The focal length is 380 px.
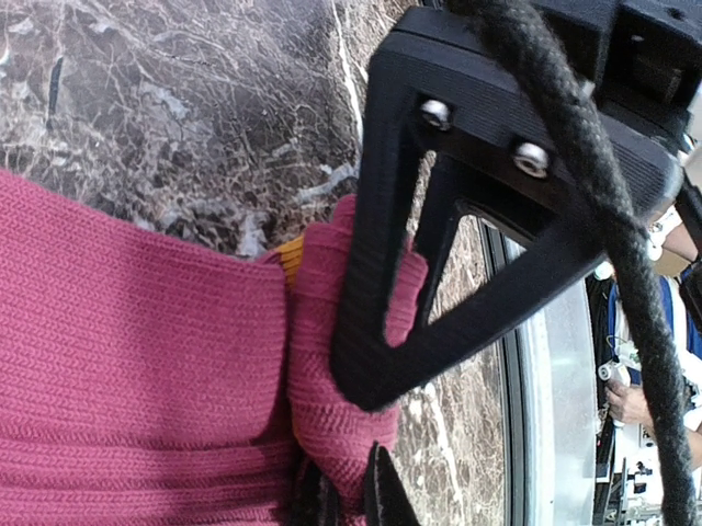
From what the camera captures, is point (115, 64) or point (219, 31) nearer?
point (115, 64)

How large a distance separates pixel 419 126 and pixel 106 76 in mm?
79

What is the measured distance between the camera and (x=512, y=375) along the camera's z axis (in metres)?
0.230

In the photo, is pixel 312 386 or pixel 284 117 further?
pixel 284 117

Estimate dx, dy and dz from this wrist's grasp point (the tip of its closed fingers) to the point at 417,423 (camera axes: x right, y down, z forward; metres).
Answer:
(0.028, 0.010, 0.048)

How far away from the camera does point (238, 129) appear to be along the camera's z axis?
10.5 cm

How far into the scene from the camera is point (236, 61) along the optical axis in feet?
0.356

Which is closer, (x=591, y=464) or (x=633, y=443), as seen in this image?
(x=591, y=464)

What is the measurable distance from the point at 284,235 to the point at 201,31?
0.240 feet

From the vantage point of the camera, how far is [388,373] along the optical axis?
0.076 metres

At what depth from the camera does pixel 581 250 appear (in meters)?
0.053

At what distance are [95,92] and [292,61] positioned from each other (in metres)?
0.079

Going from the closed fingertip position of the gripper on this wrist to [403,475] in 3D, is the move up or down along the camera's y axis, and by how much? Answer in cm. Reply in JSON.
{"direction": "down", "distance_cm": 2.7}

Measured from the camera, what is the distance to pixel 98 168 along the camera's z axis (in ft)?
0.236

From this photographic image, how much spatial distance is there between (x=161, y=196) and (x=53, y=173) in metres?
0.028

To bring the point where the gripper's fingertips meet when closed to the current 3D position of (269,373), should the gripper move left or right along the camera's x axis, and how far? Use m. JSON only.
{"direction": "left", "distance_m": 0.019}

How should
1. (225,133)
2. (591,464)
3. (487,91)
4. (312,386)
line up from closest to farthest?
(487,91)
(312,386)
(225,133)
(591,464)

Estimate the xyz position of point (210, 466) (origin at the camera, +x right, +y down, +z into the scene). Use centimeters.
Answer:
(-2.8, 4.2, 6.8)

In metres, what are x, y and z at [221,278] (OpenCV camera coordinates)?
(-0.026, 0.003, 0.078)

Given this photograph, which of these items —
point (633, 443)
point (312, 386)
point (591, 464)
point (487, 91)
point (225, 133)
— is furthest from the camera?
point (633, 443)

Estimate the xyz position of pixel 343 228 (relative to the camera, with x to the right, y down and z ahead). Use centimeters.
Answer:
(0.0, -0.9, 9.2)

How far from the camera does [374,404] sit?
7.8 cm

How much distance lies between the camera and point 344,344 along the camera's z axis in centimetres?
8.2

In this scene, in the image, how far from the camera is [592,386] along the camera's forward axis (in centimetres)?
53.5

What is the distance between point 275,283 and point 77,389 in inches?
1.96

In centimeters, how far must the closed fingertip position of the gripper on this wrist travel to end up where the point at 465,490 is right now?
10.9

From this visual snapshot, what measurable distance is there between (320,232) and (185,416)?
0.052 metres
